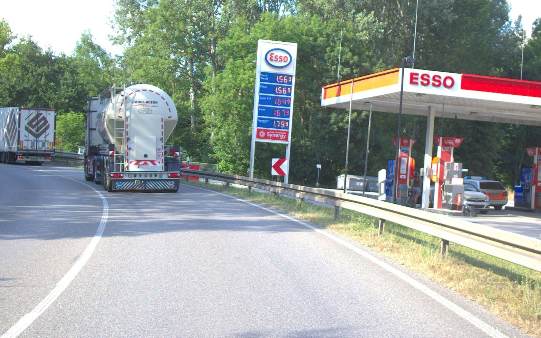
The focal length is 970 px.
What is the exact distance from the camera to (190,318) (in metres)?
8.85

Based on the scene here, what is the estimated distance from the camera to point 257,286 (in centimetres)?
1105

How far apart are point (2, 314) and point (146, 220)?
11.7 meters

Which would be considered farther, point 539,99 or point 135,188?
point 539,99

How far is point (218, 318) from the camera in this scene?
29.2 feet

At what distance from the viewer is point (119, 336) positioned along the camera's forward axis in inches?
319

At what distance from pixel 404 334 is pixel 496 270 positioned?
5.30 m

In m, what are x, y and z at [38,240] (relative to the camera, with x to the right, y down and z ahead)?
(-3.92, 1.27, 16.43)

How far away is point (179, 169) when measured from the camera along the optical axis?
1309 inches

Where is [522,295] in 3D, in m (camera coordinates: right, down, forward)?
(2.63, 1.34, 10.01)

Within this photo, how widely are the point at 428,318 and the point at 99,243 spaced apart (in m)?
7.94

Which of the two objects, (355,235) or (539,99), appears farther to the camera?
(539,99)

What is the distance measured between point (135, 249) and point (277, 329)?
6.93m

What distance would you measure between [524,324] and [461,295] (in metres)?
1.91

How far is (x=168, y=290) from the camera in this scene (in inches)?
419

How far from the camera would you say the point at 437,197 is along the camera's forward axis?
4307 cm

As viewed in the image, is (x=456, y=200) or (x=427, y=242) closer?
(x=427, y=242)

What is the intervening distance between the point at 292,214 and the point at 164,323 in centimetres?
1480

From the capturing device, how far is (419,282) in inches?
452

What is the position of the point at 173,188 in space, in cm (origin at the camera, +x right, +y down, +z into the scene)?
(-328, 77, 3321)

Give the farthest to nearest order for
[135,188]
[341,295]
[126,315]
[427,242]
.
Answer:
[135,188] > [427,242] > [341,295] > [126,315]

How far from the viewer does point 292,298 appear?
33.4 feet

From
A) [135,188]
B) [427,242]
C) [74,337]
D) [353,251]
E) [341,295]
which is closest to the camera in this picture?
[74,337]
